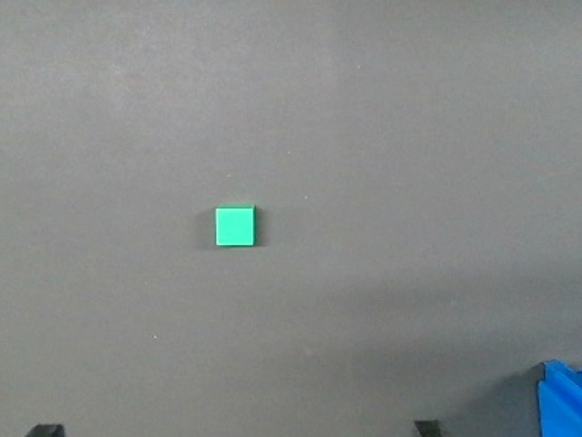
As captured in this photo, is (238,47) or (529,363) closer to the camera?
(238,47)

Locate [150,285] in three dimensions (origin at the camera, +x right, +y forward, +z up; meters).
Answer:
(-0.145, 0.601, -0.069)

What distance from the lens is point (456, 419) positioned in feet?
2.043

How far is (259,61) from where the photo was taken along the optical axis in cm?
57.8

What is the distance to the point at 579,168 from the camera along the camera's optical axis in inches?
23.44

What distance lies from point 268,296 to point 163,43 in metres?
0.270

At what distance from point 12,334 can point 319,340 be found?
319 mm

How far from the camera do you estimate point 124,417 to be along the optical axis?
0.616m

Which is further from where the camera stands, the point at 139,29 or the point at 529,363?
the point at 529,363

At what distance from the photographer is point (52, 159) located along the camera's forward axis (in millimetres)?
584

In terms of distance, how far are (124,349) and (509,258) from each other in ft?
1.340

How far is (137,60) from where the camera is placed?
575 mm

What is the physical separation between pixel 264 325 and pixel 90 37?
1.091ft

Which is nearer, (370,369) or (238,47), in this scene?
(238,47)

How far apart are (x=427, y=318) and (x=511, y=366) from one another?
10.4cm

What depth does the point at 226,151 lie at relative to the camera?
0.587 meters

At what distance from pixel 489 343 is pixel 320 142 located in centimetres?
27.3

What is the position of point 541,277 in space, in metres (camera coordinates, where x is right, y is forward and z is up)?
(0.257, 0.607, -0.061)

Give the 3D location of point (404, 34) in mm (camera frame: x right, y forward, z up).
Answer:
(109, 578, 178)

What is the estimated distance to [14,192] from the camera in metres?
0.587

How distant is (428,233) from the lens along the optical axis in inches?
23.62
